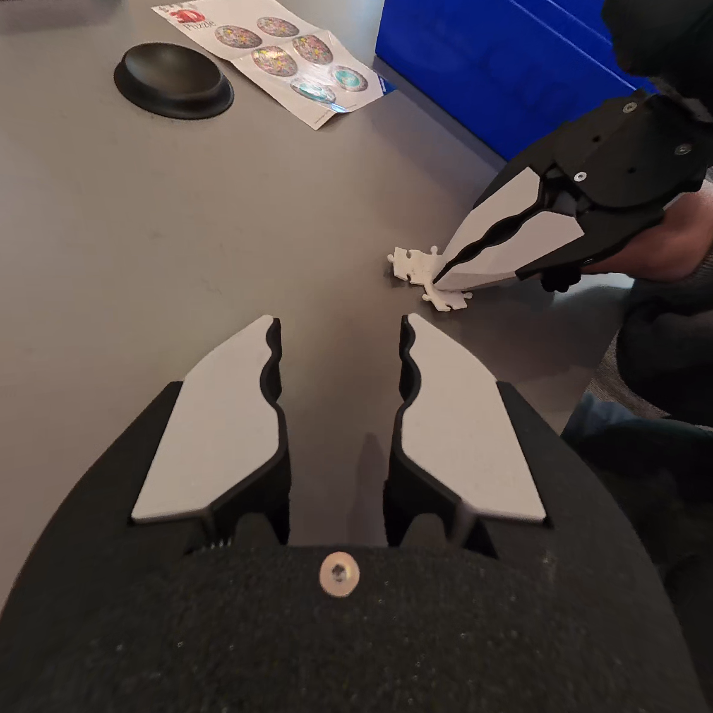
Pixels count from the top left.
3D dist the spot at column 504, row 292 to the spot at column 451, row 442 (millimetres): 236
larger camera distance the spot at column 548, row 80 or the spot at column 77, row 538: spot at column 548, row 80
distance from camera to the spot at column 128, row 376 (millimetres): 169
